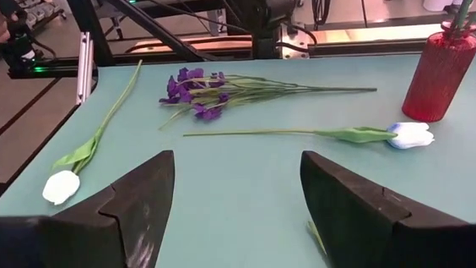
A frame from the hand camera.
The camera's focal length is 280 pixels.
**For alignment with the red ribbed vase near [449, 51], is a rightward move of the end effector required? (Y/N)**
Y

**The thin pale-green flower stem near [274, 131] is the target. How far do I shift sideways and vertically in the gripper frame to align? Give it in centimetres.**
right by 8.1; down by 10.9

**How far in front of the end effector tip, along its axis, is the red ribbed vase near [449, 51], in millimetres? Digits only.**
237

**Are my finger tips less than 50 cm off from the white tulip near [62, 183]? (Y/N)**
Y

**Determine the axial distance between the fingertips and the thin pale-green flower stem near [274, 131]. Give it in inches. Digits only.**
11.2

